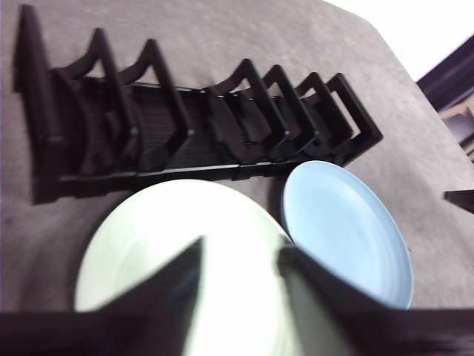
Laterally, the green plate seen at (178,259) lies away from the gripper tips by 0.021 m to the left.
